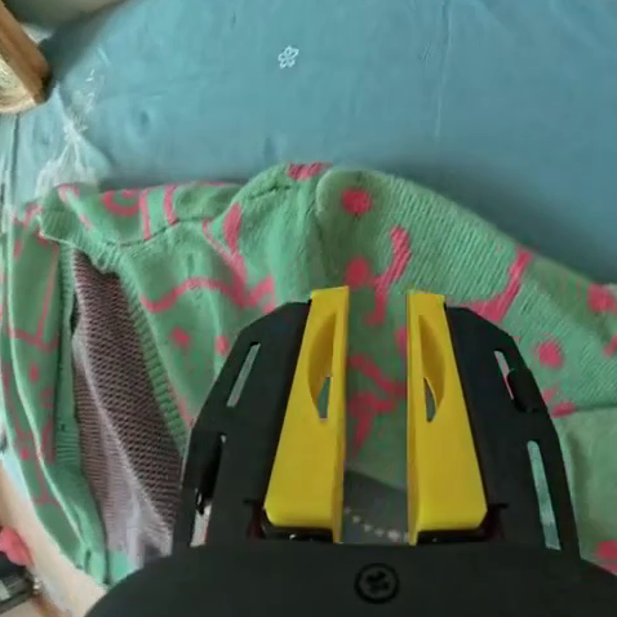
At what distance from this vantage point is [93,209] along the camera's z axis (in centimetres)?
35.0

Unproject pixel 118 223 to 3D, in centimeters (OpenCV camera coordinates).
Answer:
(-19.8, -8.4, 34.4)

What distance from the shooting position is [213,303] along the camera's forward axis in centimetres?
29.5

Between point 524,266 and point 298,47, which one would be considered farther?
point 298,47

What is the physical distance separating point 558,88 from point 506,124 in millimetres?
54

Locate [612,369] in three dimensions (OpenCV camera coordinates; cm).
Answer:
(20.1, 4.3, 18.3)

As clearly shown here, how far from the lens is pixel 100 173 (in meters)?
0.403

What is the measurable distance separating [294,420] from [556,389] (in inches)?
8.43

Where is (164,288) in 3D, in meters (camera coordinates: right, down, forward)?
(-0.133, -0.018, 0.324)

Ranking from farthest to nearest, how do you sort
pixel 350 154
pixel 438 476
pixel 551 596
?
1. pixel 350 154
2. pixel 438 476
3. pixel 551 596

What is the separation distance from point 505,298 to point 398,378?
0.301 ft

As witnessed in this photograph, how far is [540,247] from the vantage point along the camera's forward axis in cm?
21.6

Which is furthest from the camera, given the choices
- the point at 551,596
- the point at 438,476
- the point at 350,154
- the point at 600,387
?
the point at 350,154

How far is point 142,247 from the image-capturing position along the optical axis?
0.335m

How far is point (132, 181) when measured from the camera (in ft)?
1.245

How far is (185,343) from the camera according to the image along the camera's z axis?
12.33 inches

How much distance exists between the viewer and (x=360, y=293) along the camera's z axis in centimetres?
24.7

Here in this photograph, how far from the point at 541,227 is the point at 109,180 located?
45.7cm

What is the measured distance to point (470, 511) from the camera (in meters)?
0.056

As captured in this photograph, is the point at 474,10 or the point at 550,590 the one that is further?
the point at 474,10

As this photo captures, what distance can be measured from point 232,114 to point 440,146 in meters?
0.198

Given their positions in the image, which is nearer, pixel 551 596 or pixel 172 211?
pixel 551 596

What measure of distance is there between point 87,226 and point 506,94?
1.387 ft
